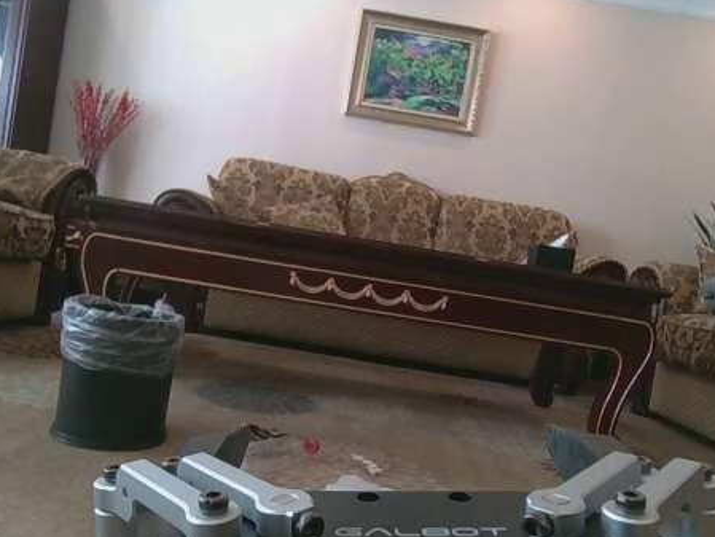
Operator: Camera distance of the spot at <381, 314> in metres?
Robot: 1.79
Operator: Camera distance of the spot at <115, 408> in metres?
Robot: 1.20
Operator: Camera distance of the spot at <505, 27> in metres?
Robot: 3.87
